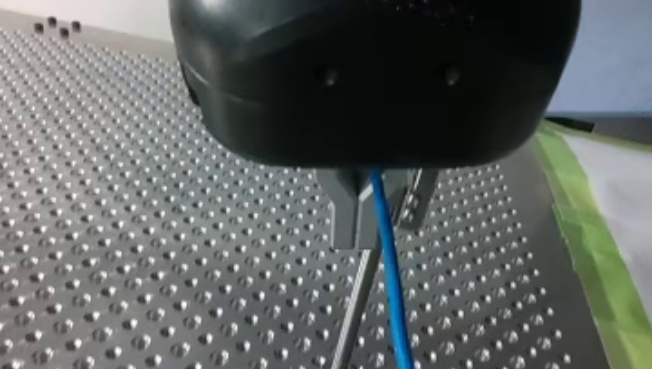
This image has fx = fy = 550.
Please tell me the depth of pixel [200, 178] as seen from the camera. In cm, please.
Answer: 41.7 centimetres
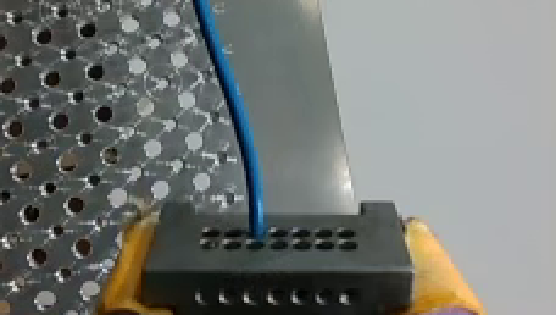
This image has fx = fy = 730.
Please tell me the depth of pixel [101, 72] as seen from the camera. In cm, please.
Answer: 34.2 centimetres
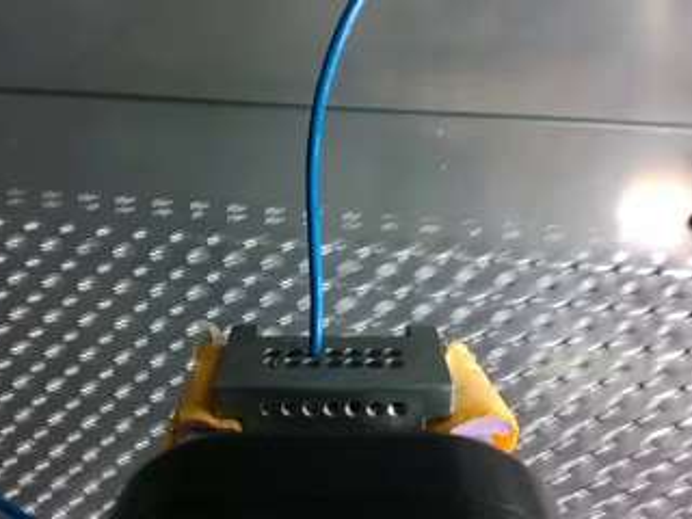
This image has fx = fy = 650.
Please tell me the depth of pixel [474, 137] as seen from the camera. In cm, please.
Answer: 32.1 centimetres
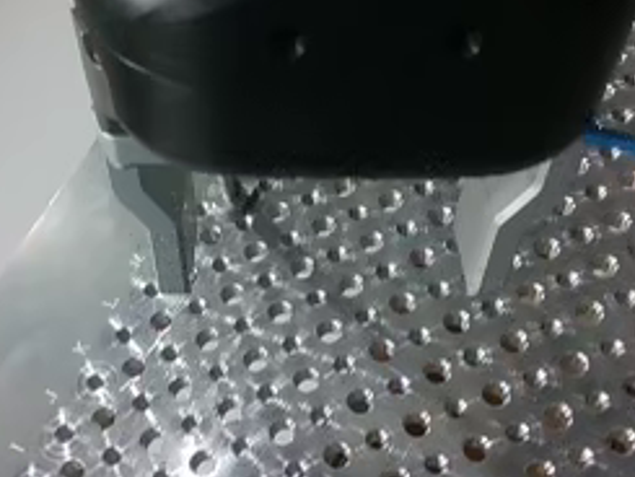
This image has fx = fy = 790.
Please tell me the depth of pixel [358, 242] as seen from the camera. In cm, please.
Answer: 30.1 centimetres
